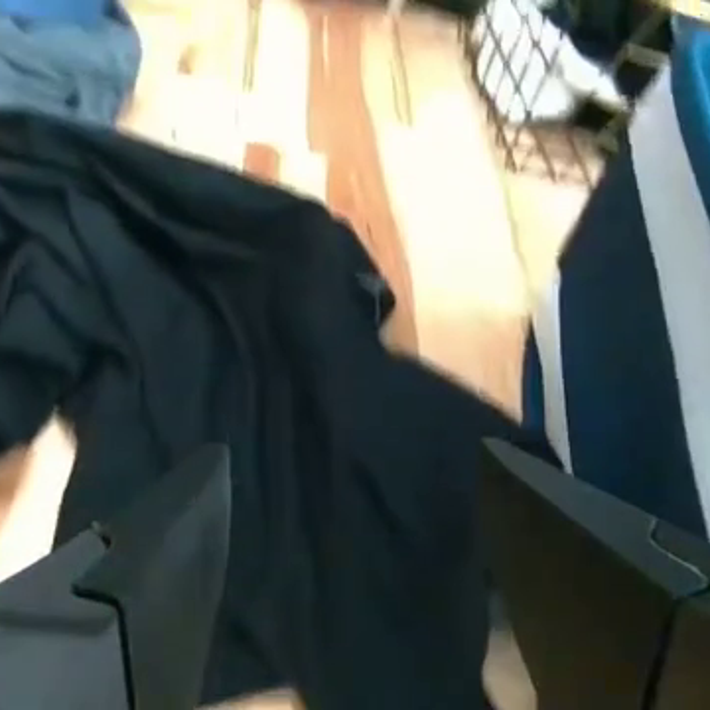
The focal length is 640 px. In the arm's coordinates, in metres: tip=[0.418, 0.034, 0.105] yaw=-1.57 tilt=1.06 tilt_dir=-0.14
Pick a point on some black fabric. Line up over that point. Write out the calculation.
Black fabric: pixel (154, 375)
Where the gripper would land: (251, 635)
Error right in the picture ≈ -0.041 m
Error up in the picture ≈ 0.080 m
Picture right, in the arm's axes = (cos(yaw), sin(yaw)) = (cos(-1.57), sin(-1.57)) = (0.001, -1.000)
Picture up, in the arm's axes = (-sin(yaw), cos(yaw)) = (1.000, 0.001)
Move = error right · picture right + error up · picture up = -0.041 · (0.001, -1.000) + 0.080 · (1.000, 0.001) = (0.080, 0.041) m
Goal = tip + move = (0.418, 0.034) + (0.080, 0.041) = (0.498, 0.075) m
Length of the move = √(0.080² + 0.041²) = 0.090 m
Lined up already (within 0.02 m)? 0.090 ≥ 0.02, so no
